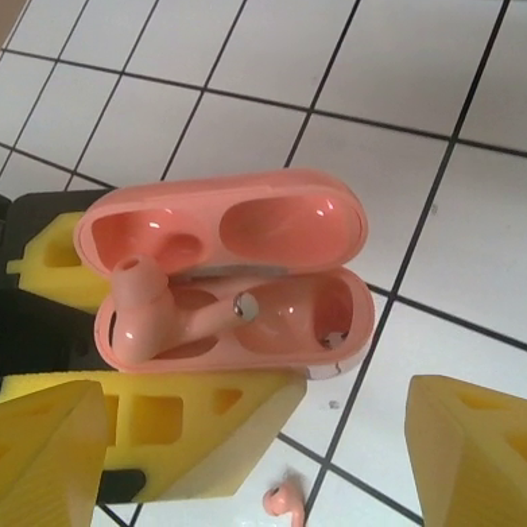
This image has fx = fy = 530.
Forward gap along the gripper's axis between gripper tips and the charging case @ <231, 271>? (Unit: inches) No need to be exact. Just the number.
1
